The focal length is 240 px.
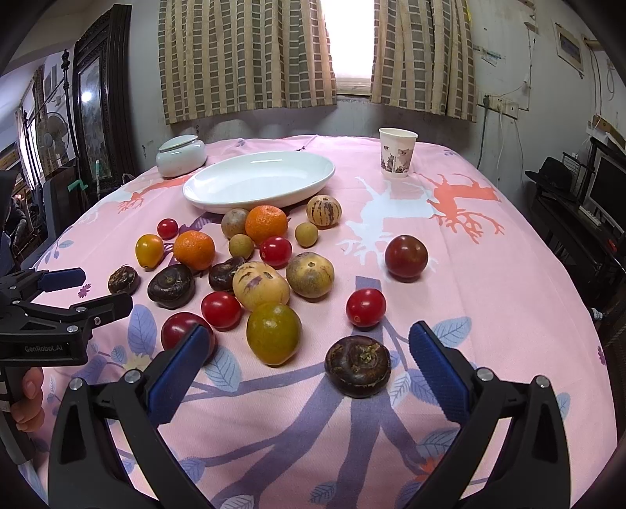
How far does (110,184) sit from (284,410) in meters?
1.744

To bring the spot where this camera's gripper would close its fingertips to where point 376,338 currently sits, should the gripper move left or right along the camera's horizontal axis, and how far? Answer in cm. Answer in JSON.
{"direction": "right", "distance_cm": 4.9}

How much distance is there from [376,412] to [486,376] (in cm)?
8.9

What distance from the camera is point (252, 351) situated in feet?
0.492

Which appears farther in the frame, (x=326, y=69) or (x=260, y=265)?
(x=326, y=69)

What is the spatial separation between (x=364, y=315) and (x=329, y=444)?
93 mm

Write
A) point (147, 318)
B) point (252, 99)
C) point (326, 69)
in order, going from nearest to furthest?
point (147, 318), point (326, 69), point (252, 99)

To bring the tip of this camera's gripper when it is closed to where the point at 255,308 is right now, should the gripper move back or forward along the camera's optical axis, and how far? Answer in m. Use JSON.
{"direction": "forward", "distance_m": 0.039}

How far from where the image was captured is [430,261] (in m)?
0.227

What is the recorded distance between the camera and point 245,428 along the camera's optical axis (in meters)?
0.118

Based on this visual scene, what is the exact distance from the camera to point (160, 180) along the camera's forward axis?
19.83 inches

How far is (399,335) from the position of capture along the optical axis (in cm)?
16.9

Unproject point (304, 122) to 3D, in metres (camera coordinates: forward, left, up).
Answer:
(1.020, 0.024, 0.632)

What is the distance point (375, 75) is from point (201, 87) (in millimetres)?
824

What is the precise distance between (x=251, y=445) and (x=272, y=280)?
0.391ft

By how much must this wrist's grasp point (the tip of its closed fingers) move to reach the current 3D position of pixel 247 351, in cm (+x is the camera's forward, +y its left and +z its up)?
(3.6, 4.8, -3.5)

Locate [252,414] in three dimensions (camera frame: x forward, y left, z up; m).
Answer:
(0.127, 0.037, -0.101)

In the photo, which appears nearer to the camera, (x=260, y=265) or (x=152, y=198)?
(x=260, y=265)

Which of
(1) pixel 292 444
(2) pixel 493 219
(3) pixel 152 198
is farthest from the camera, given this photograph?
(3) pixel 152 198

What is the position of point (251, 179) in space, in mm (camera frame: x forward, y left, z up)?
(420, 107, 140)

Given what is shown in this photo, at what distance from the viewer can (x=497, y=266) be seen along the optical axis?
8.04 inches

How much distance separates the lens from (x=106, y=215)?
37.3 cm

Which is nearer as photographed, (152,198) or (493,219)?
(493,219)

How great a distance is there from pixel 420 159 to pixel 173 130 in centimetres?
135.2

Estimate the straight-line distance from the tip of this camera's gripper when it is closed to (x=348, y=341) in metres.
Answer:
0.035

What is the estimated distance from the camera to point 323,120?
99.7cm

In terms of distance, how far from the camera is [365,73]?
2.737 ft
